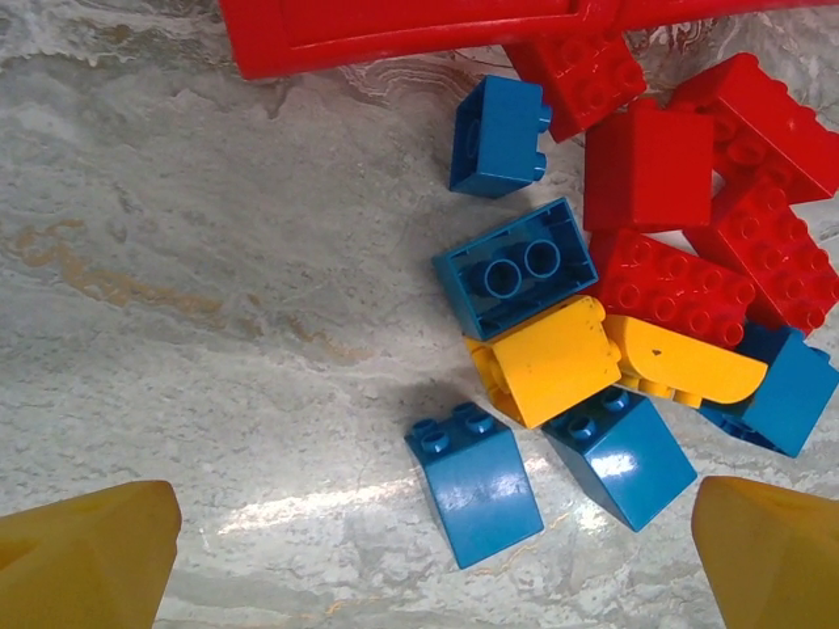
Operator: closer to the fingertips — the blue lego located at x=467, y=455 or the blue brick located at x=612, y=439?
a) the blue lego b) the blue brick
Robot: a) the blue lego
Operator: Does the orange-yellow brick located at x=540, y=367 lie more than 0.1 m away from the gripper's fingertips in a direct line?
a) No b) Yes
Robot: a) No
